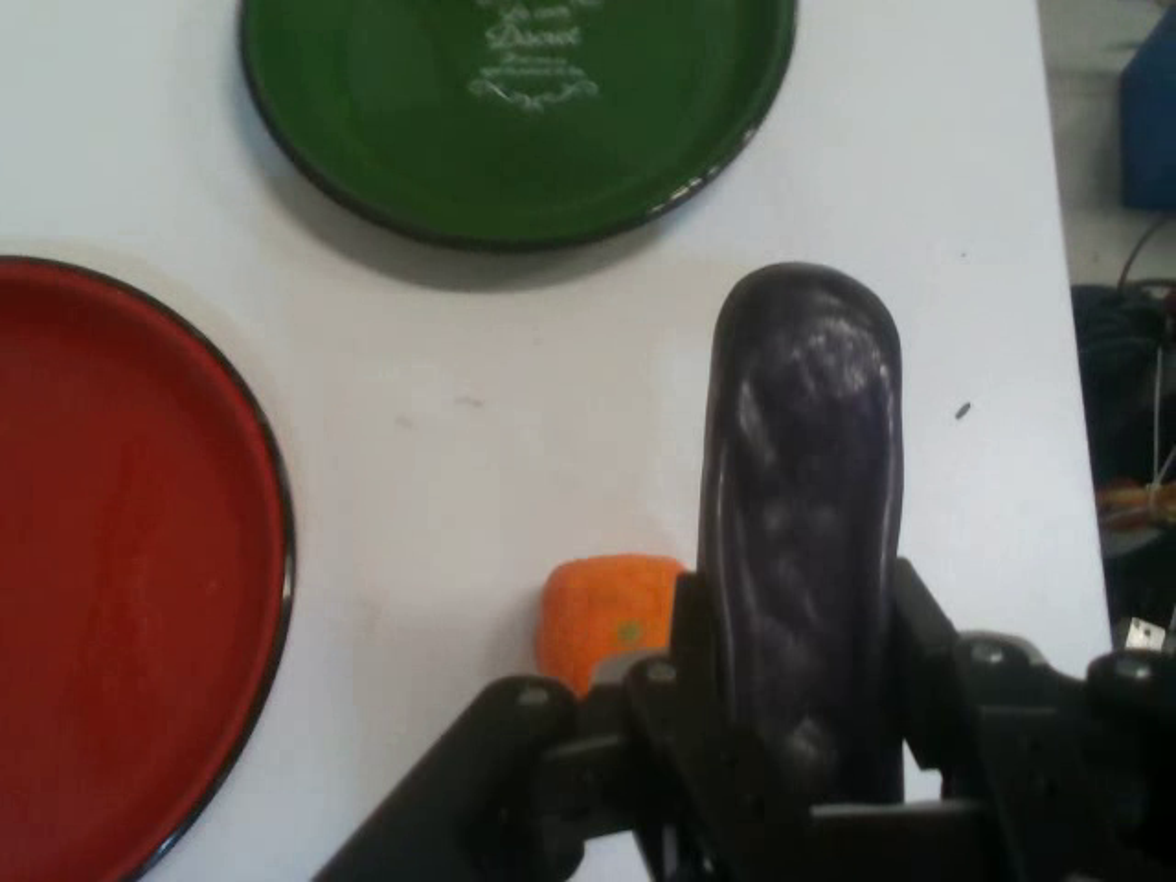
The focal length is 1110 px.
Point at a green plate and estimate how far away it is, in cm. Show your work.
Pixel: (474, 124)
Opposite edges: (269, 124), (757, 124)
Span in pixels = 757 - 269 = 488 px
True span ≈ 18.7 cm
Depth = focal length * true span / span in pixels = 1110 * 18.7 / 488 = 42.5 cm
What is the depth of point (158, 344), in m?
0.41
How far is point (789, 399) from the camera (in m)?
0.17
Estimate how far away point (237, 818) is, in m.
0.38
